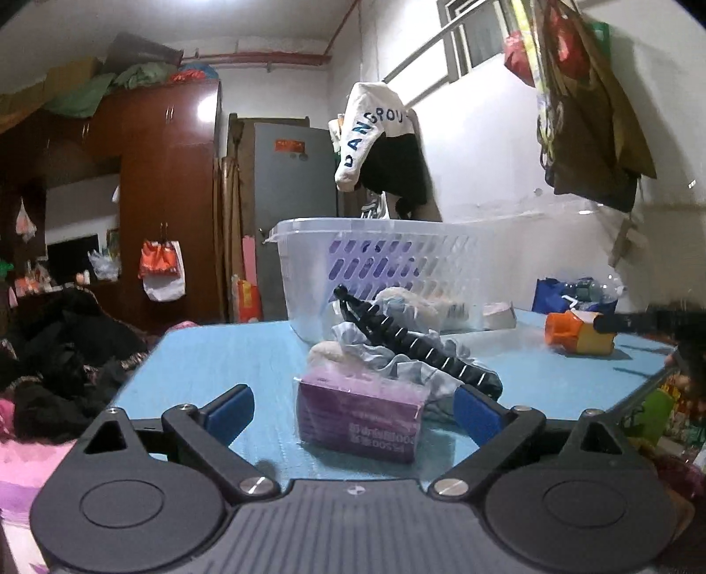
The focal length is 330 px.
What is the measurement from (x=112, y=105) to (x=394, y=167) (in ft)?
7.694

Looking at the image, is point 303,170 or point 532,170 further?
point 303,170

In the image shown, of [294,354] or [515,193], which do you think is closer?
[294,354]

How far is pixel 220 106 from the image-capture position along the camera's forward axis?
90.61 inches

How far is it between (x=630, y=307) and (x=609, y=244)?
0.601ft

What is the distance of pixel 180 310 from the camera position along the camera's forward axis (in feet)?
7.276

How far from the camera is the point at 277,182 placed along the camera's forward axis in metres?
2.592

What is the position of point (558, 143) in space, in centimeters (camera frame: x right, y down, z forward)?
(45.2, -37.3, 54.8)

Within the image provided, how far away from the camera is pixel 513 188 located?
1.005 metres

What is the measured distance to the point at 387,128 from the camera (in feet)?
4.703

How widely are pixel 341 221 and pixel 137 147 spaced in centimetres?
254.6

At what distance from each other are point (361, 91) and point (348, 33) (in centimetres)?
156.7

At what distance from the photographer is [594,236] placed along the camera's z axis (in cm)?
73.1

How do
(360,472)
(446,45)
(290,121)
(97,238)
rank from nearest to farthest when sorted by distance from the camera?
(360,472) < (446,45) < (97,238) < (290,121)

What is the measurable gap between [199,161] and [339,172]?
1400 millimetres

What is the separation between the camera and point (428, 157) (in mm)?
1456

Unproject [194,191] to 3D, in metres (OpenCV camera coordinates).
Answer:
(-1.177, -0.897, 2.111)

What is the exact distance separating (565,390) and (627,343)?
219 mm

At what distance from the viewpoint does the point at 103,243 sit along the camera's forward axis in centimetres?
228.7

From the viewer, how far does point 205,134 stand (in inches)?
80.49

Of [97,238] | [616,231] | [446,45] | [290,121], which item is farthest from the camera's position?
[290,121]

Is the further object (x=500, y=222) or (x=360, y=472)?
(x=500, y=222)

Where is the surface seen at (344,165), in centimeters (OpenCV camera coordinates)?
(-3.7, -64.2, 133.8)
